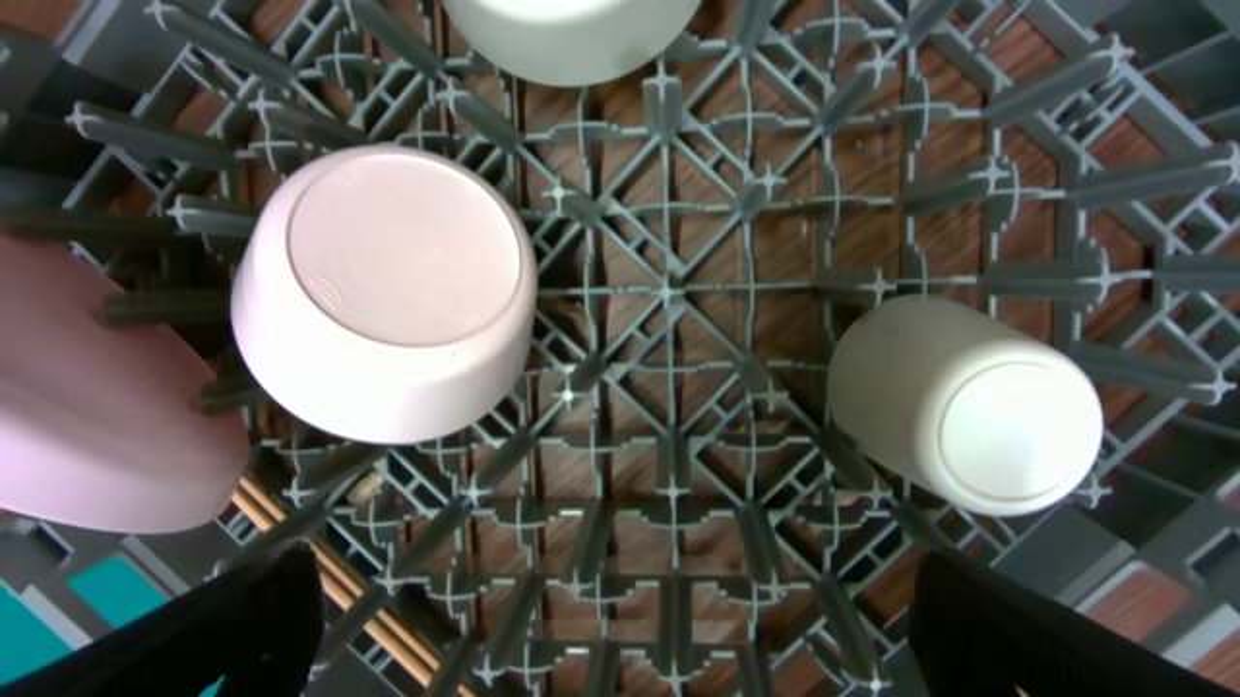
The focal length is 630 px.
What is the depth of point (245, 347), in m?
0.23
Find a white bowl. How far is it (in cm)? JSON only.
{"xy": [562, 41], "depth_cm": 23.4}
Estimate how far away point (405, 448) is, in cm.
32.7
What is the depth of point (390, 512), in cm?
32.3
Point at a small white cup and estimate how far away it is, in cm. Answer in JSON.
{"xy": [961, 403], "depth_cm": 19.8}
